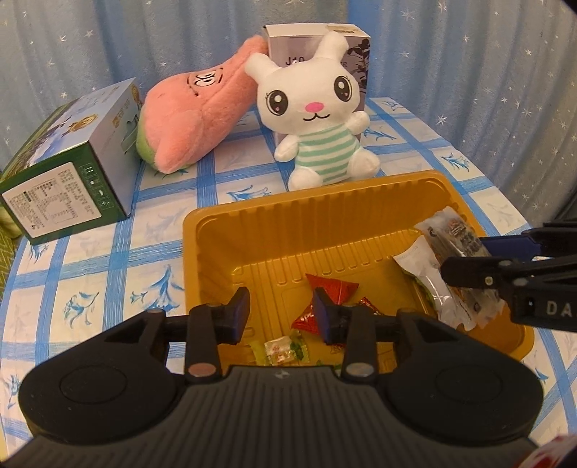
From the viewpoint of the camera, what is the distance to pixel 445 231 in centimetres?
15.3

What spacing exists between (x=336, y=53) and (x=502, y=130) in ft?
2.331

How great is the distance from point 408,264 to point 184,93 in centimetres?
34.9

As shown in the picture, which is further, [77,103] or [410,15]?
[410,15]

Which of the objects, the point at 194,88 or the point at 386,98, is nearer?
the point at 194,88

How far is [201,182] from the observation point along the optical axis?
1.199ft

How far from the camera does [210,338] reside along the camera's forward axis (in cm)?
7.5

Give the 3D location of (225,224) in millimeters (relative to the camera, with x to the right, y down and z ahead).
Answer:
(-50, -4, 235)

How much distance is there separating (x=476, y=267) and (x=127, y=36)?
71.8 cm

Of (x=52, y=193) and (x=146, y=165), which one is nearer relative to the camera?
(x=52, y=193)

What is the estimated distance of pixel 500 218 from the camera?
30.1 centimetres

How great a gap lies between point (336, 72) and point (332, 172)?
0.119 metres

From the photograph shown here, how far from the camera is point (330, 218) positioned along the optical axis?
0.257 metres

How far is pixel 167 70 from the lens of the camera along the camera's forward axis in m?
0.480

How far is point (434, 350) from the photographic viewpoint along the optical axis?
0.061 m

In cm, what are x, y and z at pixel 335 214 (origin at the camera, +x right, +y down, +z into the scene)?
(5.1, -1.4, 25.5)

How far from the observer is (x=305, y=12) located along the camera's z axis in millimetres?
376

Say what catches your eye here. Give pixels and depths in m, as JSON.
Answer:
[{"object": "plush rabbit", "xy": [317, 119], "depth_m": 0.278}]
